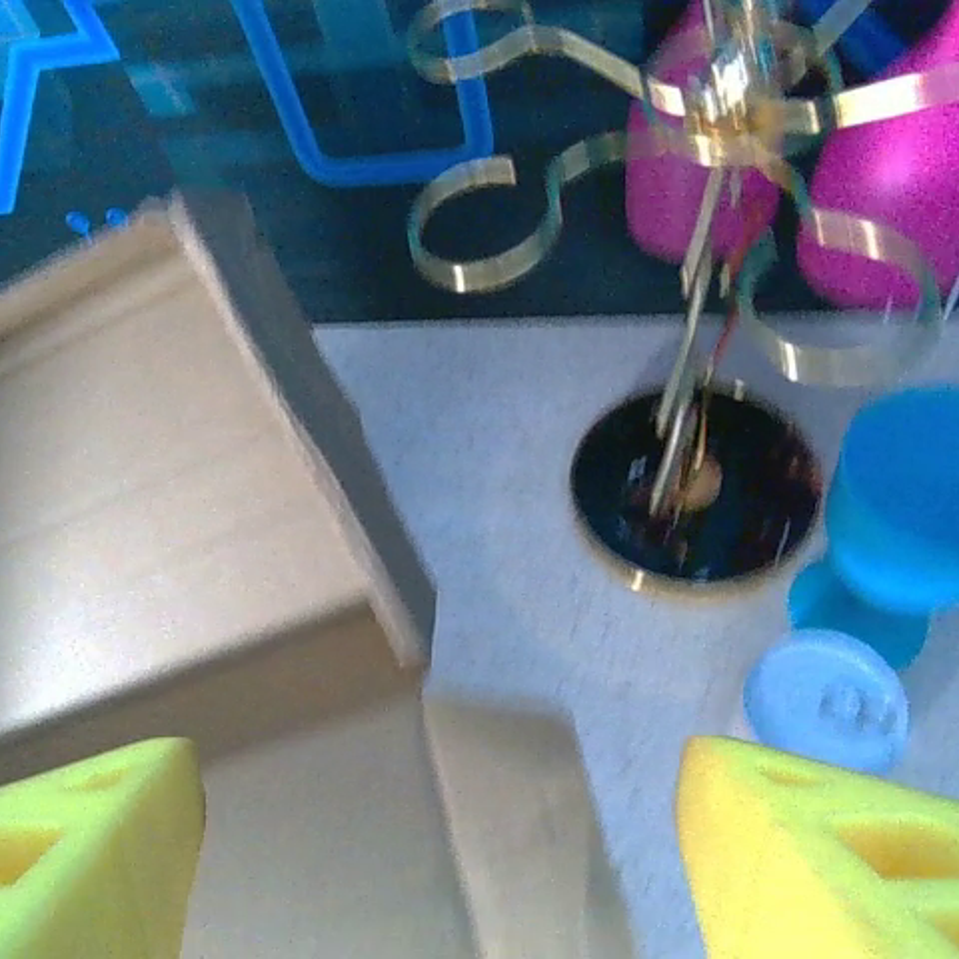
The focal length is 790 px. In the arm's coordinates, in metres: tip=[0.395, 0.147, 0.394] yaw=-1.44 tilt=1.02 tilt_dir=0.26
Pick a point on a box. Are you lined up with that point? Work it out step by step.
Box: at (96, 520)
Going straight down, the gripper lands at: (549, 880)
Gap right in the picture ~ -0.165 m
Gap up in the picture ~ 0.130 m
Picture right, in the arm's axes = (cos(yaw), sin(yaw)) = (cos(-1.44), sin(-1.44)) = (0.130, -0.991)
Picture up, in the arm's axes = (-sin(yaw), cos(yaw)) = (0.991, 0.130)
Move = gap right * picture right + gap up * picture up = -0.165 * (0.130, -0.991) + 0.130 * (0.991, 0.130) = (0.107, 0.180) m
New position = tip + move = (0.395, 0.147) + (0.107, 0.180) = (0.502, 0.327) m
Distance to move = sqrt(0.107**2 + 0.180**2) = 0.209 m
Lined up (within 0.02 m)? 0.209 >= 0.02, so no
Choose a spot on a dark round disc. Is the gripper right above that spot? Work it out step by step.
Dark round disc: at (724, 544)
Going straight down, the gripper lands at: (549, 880)
Gap right in the picture ~ 0.103 m
Gap up in the picture ~ 0.199 m
Picture right, in the arm's axes = (cos(yaw), sin(yaw)) = (cos(-1.44), sin(-1.44)) = (0.130, -0.991)
Picture up, in the arm's axes = (-sin(yaw), cos(yaw)) = (0.991, 0.130)
Move = gap right * picture right + gap up * picture up = 0.103 * (0.130, -0.991) + 0.199 * (0.991, 0.130) = (0.211, -0.076) m
New position = tip + move = (0.395, 0.147) + (0.211, -0.076) = (0.606, 0.071) m
Distance to move = sqrt(0.211**2 + (-0.076)**2) = 0.224 m
Lined up (within 0.02 m)? 0.224 >= 0.02, so no
